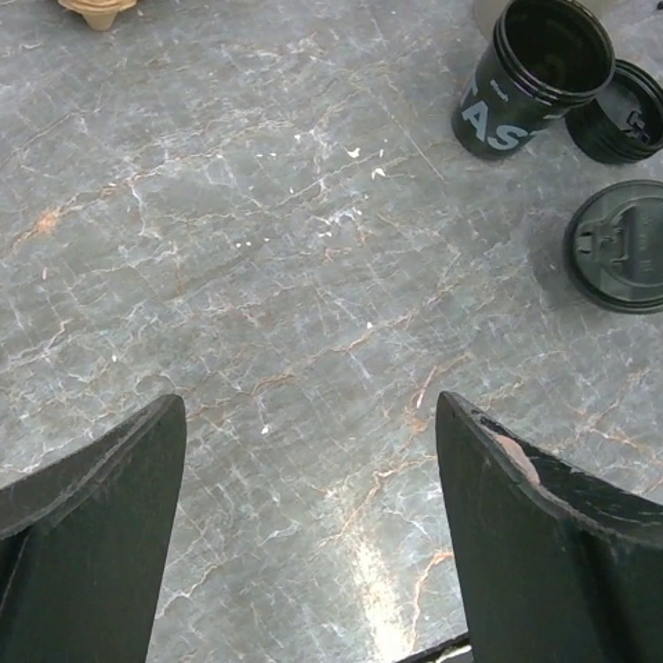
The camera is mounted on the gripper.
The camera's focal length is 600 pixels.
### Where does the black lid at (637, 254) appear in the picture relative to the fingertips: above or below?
Above

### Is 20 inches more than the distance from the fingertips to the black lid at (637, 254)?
Yes

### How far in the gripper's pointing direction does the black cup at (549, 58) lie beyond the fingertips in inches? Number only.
14.7

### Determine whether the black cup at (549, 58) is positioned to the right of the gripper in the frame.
Yes

